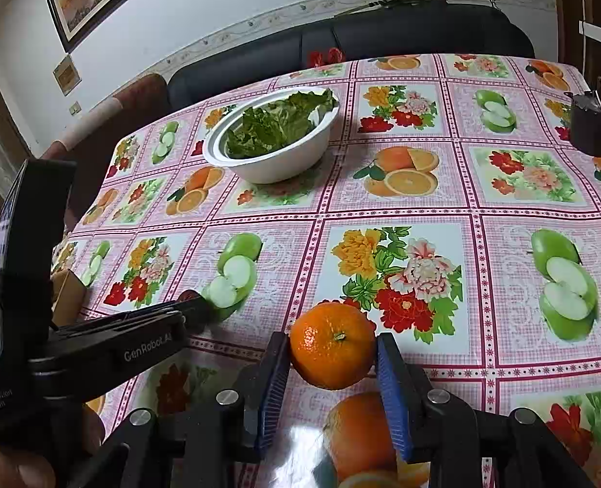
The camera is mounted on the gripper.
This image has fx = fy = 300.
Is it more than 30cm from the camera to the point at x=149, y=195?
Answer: Yes
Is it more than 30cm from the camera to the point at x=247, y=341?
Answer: No
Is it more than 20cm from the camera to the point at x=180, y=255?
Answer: Yes
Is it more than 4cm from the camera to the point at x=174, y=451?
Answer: Yes
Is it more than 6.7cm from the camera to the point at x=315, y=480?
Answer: Yes
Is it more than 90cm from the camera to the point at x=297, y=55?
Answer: Yes
